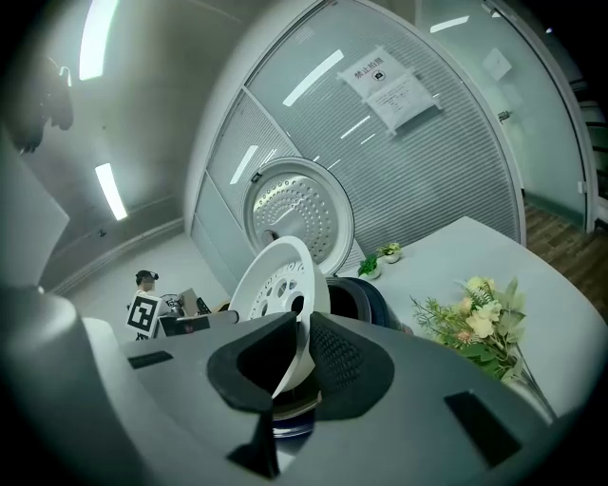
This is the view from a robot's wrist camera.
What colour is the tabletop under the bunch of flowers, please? The tabletop is white.
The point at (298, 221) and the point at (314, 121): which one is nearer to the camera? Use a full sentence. Looking at the point at (298, 221) and the point at (314, 121), the camera sits closer to the point at (298, 221).
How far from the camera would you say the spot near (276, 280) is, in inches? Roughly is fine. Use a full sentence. The estimated depth of the spot near (276, 280) from the camera is 8 inches.
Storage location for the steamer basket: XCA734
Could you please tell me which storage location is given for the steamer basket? The storage location given for the steamer basket is XCA734.
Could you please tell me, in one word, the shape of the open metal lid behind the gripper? Round
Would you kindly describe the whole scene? A gripper is holding a perforated piece above what looks like a cooking pot with its lid open. A bunch of flowers and small potted plants are on a table nearby. Behind them is a glass partition with paper signs on it, and a person wearing a cap is in the background.
